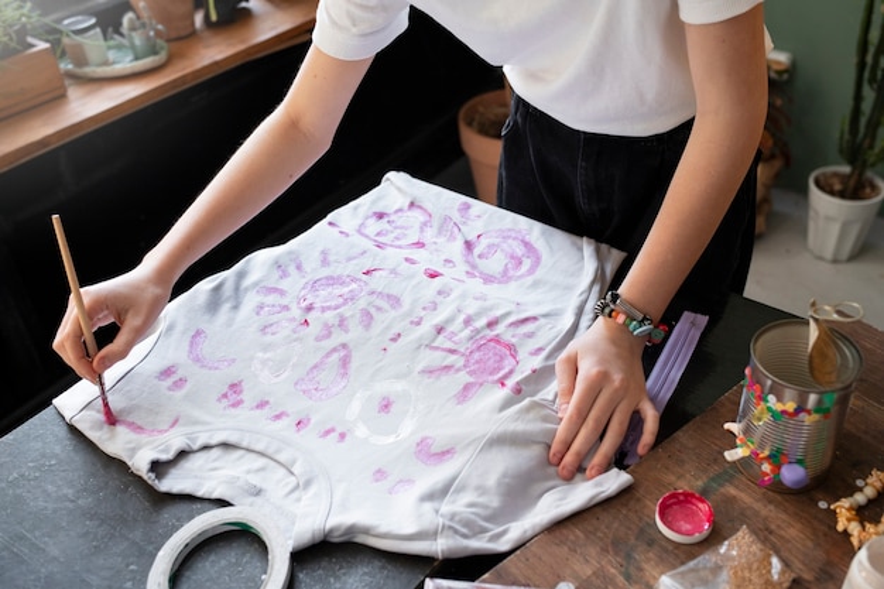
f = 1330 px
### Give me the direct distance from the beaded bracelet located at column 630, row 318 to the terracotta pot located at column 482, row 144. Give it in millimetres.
roughly 1163 mm

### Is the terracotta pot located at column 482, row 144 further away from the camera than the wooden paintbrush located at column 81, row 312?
yep

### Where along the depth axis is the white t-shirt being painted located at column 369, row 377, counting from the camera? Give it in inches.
I'd say 42 in.

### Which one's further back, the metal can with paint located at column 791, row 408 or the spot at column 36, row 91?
the spot at column 36, row 91

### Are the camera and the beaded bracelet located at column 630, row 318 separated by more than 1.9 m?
nope

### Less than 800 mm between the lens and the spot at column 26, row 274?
nope

